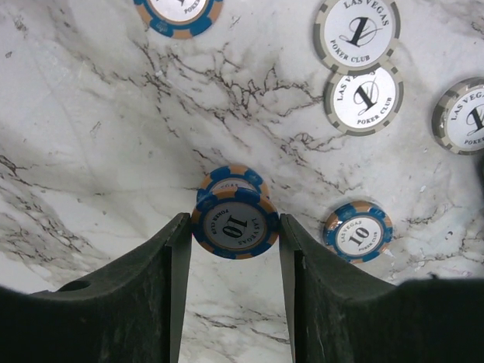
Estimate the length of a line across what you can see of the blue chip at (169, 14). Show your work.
Real size ≈ 3.5 cm
Endpoints: (140, 14), (218, 14)
Apparent size = 218 − 140 = 78 px
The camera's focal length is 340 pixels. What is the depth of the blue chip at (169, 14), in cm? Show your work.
Distance from the camera = focal length × real size / apparent size = 340 × 3.5 / 78 = 15.3 cm
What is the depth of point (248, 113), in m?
0.172
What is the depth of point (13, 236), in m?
0.194
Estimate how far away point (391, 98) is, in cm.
17.0
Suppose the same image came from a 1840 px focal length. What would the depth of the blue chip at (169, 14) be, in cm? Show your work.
Distance from the camera = focal length × real size / apparent size = 1840 × 3.5 / 78 = 82.6 cm
